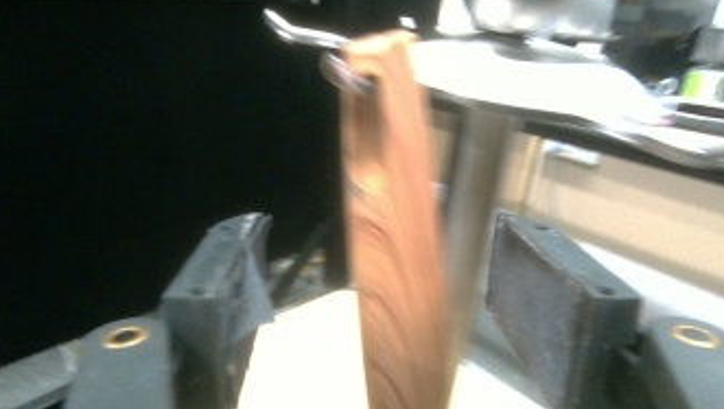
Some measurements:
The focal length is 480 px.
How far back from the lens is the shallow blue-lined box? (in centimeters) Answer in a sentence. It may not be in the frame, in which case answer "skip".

skip

